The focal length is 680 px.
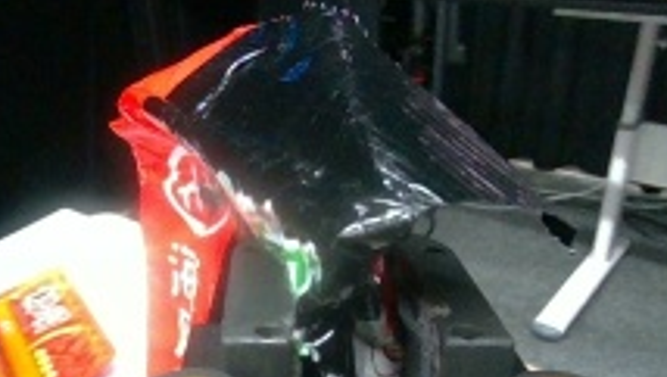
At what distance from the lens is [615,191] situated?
172.1cm

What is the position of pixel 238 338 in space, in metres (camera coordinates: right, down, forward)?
(-0.011, 0.017, 0.075)

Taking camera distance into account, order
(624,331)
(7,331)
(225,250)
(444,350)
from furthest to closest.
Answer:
1. (624,331)
2. (7,331)
3. (225,250)
4. (444,350)

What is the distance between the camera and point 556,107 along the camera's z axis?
88.26 inches

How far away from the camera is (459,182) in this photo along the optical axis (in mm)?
86

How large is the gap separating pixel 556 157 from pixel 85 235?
6.109 feet

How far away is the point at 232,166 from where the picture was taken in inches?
3.83

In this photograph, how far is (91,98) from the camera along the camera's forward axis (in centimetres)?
161.0

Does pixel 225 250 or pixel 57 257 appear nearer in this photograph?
pixel 225 250

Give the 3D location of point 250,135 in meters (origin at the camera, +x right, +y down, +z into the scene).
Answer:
(-0.012, -0.008, 0.100)

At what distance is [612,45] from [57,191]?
5.244 feet

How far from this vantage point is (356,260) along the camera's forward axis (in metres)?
0.083

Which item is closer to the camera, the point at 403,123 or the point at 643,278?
the point at 403,123

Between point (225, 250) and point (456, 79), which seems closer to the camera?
point (225, 250)

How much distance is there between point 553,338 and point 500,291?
0.695ft

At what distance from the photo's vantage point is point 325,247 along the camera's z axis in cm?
8.3

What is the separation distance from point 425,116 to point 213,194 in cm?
4.0

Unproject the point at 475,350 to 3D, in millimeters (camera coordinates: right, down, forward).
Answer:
(16, 18, 77)

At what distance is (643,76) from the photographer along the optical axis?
160.5 centimetres

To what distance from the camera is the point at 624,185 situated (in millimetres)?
1711

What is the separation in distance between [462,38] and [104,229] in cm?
115.8

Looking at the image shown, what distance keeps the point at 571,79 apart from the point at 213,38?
3.751 ft

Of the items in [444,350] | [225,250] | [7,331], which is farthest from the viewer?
[7,331]
